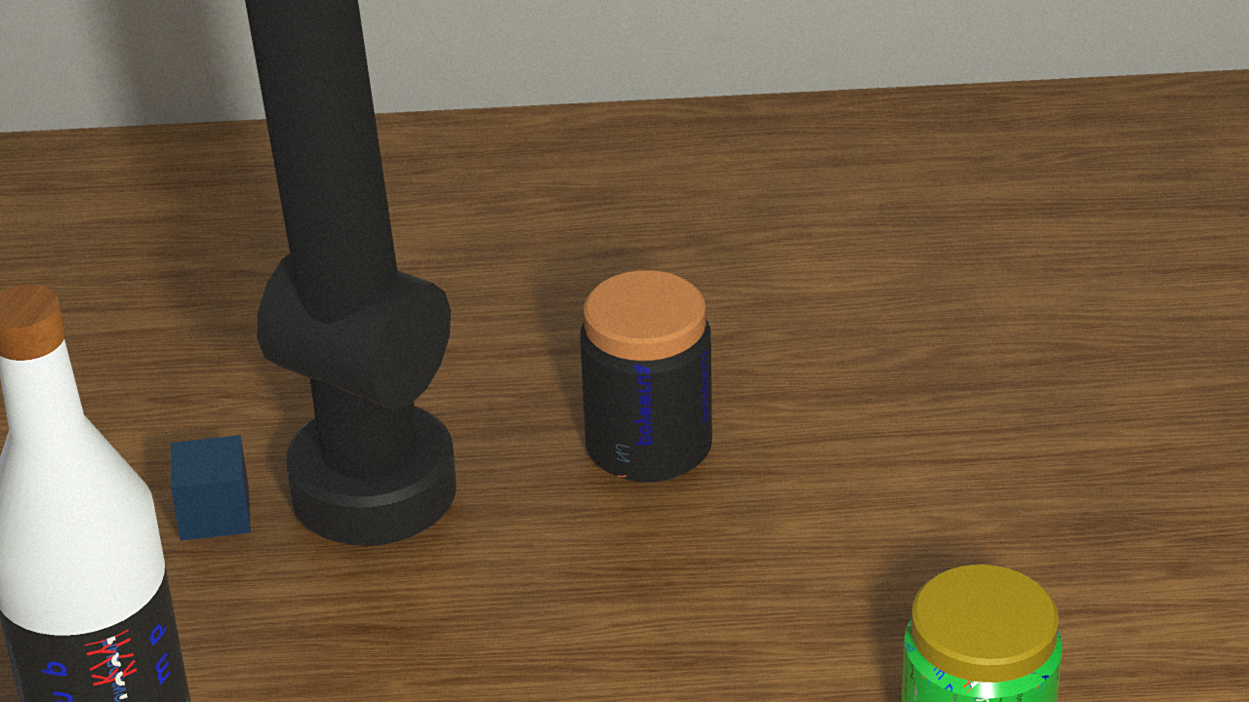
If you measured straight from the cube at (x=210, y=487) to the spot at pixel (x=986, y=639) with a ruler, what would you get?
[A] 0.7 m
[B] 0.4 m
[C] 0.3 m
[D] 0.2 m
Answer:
B
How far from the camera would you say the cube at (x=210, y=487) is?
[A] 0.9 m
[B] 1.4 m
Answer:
B
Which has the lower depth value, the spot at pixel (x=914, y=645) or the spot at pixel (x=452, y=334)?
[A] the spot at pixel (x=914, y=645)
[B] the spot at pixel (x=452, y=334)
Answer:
A
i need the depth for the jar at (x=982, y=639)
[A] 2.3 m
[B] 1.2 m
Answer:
B
